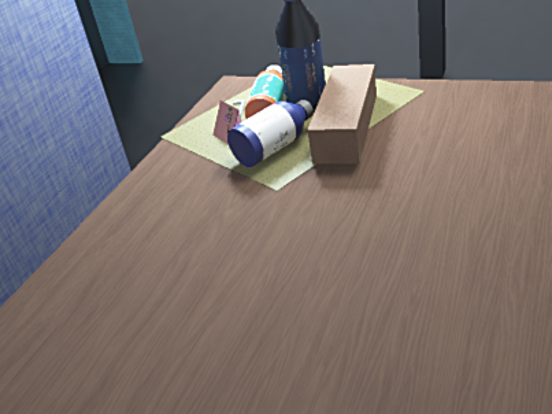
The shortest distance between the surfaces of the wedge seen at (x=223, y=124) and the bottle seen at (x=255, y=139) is 1.2 inches.
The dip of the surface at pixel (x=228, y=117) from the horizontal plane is 62°.
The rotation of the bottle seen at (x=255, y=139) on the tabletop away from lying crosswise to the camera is 44°.
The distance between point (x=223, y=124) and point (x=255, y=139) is 5.0 inches.
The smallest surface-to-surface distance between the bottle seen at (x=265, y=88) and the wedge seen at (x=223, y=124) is 0.7 inches.
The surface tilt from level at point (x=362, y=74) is 1°.
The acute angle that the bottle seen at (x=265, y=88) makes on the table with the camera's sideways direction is 82°.
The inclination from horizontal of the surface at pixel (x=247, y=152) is 89°.
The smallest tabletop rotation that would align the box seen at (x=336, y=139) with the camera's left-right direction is 76°.
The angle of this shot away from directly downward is 55°.
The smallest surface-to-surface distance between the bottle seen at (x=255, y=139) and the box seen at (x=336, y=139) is 0.6 inches.
